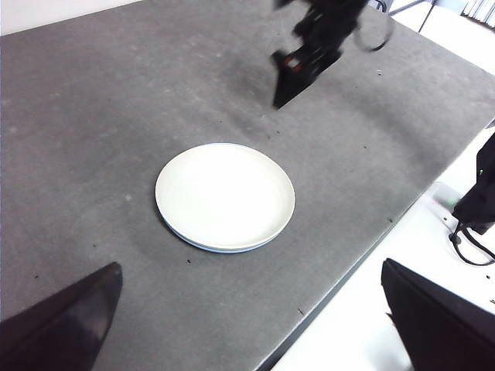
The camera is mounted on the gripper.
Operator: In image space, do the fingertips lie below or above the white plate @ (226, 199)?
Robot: Below
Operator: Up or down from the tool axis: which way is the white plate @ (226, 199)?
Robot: Down
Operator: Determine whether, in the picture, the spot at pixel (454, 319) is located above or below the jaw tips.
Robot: Below
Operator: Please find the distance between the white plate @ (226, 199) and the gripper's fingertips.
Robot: Approx. 41.2 centimetres
